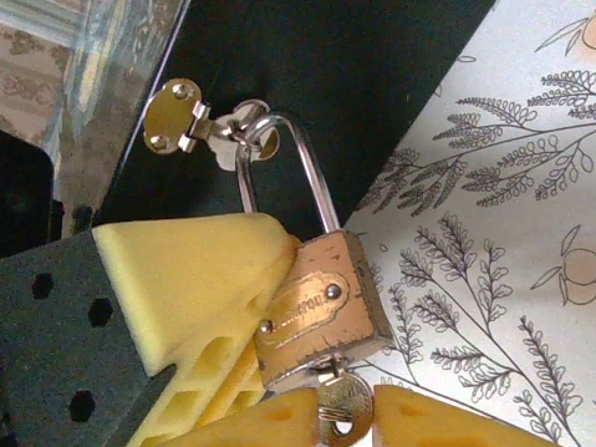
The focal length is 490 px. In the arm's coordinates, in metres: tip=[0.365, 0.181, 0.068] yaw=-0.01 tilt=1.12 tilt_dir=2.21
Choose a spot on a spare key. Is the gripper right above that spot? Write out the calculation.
Spare key: at (361, 399)
Where the gripper would land: (349, 411)
Offset right in the picture: about 0.001 m
Offset up in the picture: about 0.002 m
Picture right, in the arm's axes = (cos(yaw), sin(yaw)) = (cos(-0.01), sin(-0.01)) = (1.000, -0.010)
Picture up, in the arm's axes = (-sin(yaw), cos(yaw)) = (0.010, 1.000)
Move = offset right * picture right + offset up * picture up = 0.001 * (1.000, -0.010) + 0.002 * (0.010, 1.000) = (0.001, 0.002) m
Target = tip + move = (0.365, 0.181) + (0.001, 0.002) = (0.366, 0.183) m
Length of the move = sqrt(0.001^2 + 0.002^2) = 0.002 m
Lined up (within 0.02 m)? 0.002 < 0.02, so yes
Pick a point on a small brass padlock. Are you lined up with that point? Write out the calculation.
Small brass padlock: at (315, 308)
Where the gripper would land: (349, 411)
Offset right in the picture: about -0.004 m
Offset up in the picture: about 0.020 m
Picture right, in the arm's axes = (cos(yaw), sin(yaw)) = (cos(-0.01), sin(-0.01)) = (1.000, -0.010)
Picture up, in the arm's axes = (-sin(yaw), cos(yaw)) = (0.010, 1.000)
Move = offset right * picture right + offset up * picture up = -0.004 * (1.000, -0.010) + 0.020 * (0.010, 1.000) = (-0.004, 0.020) m
Target = tip + move = (0.365, 0.181) + (-0.004, 0.020) = (0.361, 0.201) m
Length of the move = sqrt((-0.004)^2 + 0.020^2) = 0.02040 m
Lined up (within 0.02 m)? 0.02040 >= 0.02, so no
